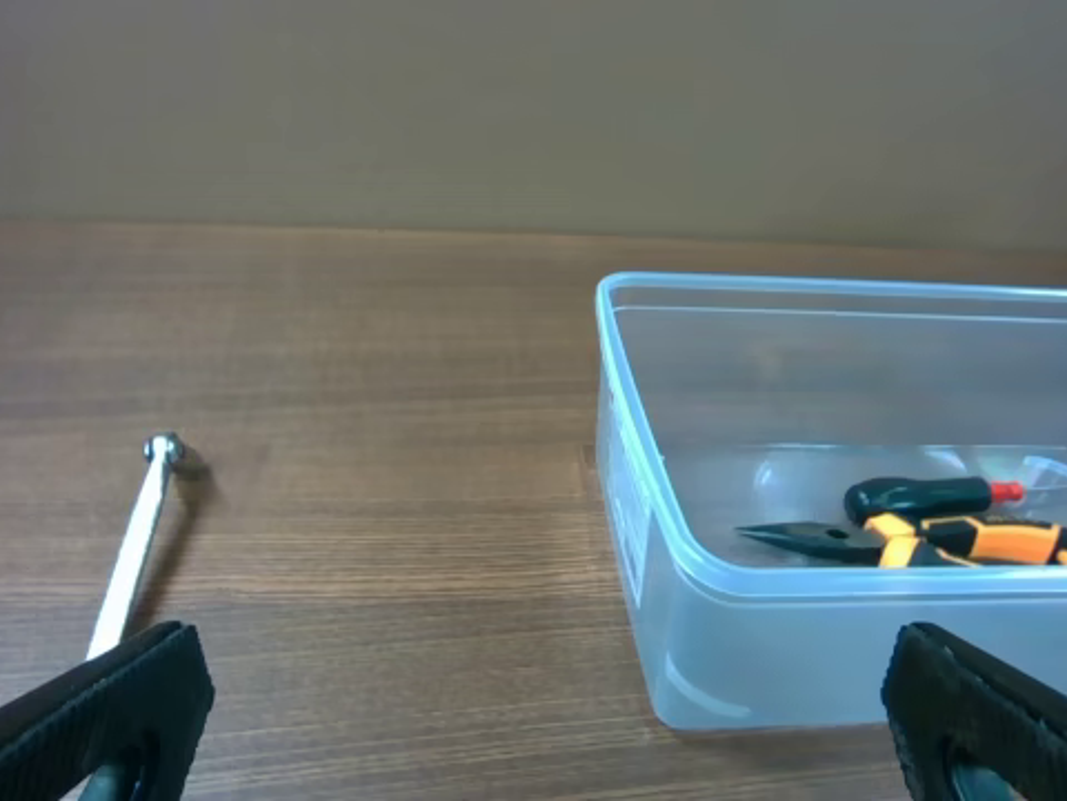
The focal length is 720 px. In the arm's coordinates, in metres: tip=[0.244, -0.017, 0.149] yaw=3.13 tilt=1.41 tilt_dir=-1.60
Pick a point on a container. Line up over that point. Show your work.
Container: pixel (796, 386)
Going straight down, the gripper lands: below the image
Gap right in the image ≈ 0.136 m
Gap up in the image ≈ 0.250 m
Image right, in the arm's axes = (cos(yaw), sin(yaw)) = (cos(3.13), sin(3.13)) = (-1.000, 0.012)
Image up, in the arm's axes = (-sin(yaw), cos(yaw)) = (-0.012, -1.000)
Move = gap right × image right + gap up × image up = 0.136 × (-1.000, 0.012) + 0.250 × (-0.012, -1.000) = (-0.139, -0.248) m
New position = tip + move = (0.244, -0.017) + (-0.139, -0.248) = (0.105, -0.265) m
Distance to move = √((-0.139)² + (-0.248)²) = 0.284 m
Lined up already (within 0.02 m)? 0.284 ≥ 0.02, so no
